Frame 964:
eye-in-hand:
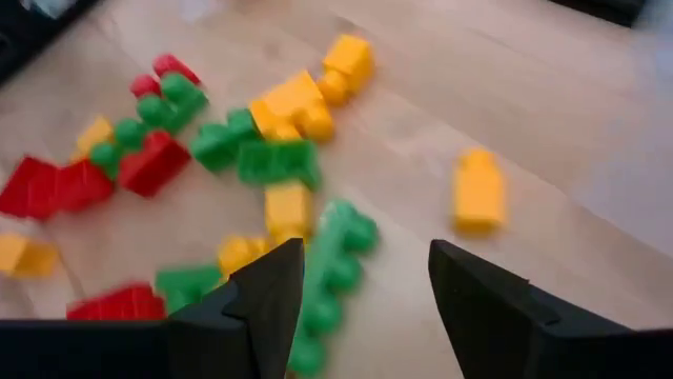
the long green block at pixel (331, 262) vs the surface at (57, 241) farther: the surface at (57, 241)
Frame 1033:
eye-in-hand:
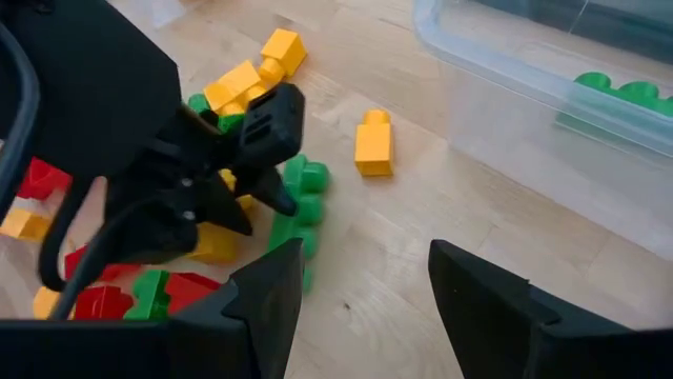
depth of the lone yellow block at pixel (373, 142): 30.3 centimetres
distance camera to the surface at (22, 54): 13.7 centimetres
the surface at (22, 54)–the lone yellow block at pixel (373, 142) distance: 23.1 centimetres
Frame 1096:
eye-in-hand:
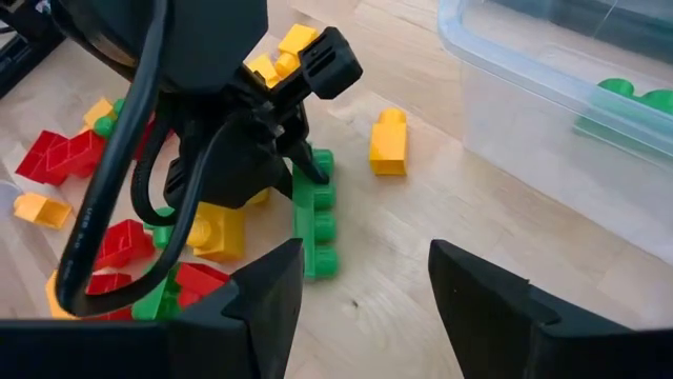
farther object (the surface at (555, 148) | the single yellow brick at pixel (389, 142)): the single yellow brick at pixel (389, 142)
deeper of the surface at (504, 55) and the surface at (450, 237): the surface at (450, 237)
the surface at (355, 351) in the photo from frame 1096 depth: 27.5 centimetres
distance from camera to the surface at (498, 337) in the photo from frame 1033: 6.9 centimetres
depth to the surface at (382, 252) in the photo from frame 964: 26.3 centimetres
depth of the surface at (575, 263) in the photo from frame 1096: 25.7 centimetres
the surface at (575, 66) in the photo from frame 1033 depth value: 30.9 centimetres
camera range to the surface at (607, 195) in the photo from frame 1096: 22.9 centimetres
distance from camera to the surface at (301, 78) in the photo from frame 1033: 39.3 centimetres
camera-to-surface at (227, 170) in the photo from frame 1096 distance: 22.2 centimetres
